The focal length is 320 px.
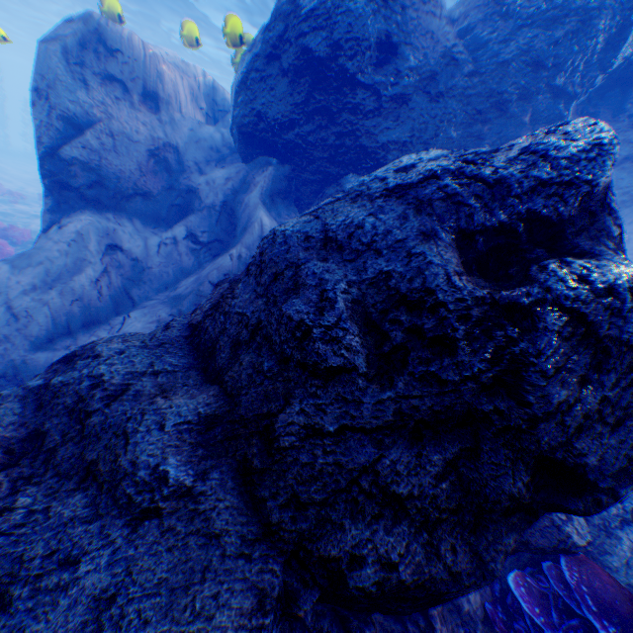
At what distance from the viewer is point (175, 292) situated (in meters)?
6.64

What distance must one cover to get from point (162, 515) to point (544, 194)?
2883 millimetres

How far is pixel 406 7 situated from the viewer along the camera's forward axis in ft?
17.1

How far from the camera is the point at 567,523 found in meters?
2.53

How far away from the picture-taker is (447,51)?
552 cm

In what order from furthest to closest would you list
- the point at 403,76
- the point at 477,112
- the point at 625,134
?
1. the point at 625,134
2. the point at 477,112
3. the point at 403,76

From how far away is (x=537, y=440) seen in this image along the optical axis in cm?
148

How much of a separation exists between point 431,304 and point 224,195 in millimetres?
6925

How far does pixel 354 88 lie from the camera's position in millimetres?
5500

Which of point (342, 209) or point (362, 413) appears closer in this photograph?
point (362, 413)

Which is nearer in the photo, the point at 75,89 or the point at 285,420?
the point at 285,420

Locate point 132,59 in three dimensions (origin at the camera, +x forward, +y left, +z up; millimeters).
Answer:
(6719, 3916, 5448)

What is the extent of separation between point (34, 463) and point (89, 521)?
694mm

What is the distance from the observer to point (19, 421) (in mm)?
2285

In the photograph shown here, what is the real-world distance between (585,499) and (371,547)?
3.51 ft

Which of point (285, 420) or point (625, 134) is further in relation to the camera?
point (625, 134)

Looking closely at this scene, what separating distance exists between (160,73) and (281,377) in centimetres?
869

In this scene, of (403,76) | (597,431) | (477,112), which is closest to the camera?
(597,431)

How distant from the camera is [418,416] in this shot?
163 centimetres

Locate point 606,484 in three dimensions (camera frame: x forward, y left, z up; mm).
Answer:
(1532, -1405, -812)

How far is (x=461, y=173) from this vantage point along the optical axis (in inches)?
85.8

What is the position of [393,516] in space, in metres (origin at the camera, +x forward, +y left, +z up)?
(1.56, -0.38, -0.99)

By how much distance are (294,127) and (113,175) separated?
3.96 m
